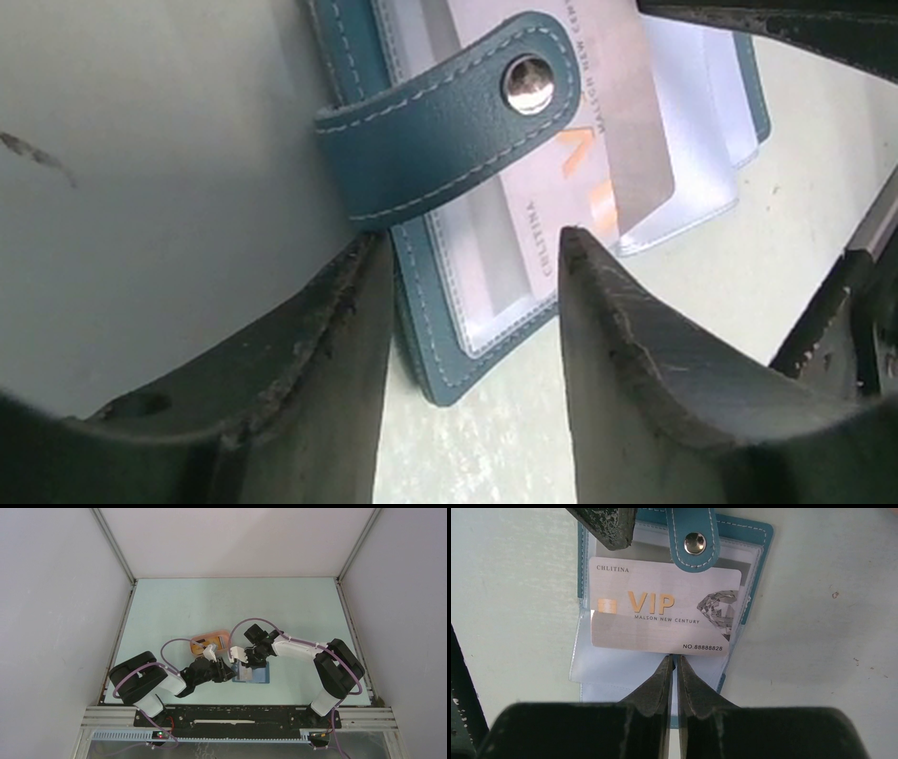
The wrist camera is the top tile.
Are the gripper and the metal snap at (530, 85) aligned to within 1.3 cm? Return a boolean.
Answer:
False
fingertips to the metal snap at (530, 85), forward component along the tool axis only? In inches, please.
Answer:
0.5 in.
